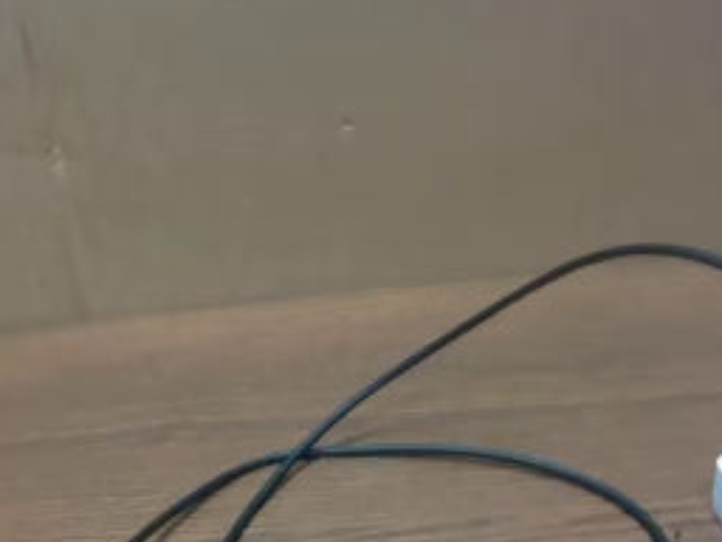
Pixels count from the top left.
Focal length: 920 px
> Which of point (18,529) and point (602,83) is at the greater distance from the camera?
point (602,83)
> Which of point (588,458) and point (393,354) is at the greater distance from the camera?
point (393,354)
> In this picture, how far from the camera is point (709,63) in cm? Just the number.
60.2
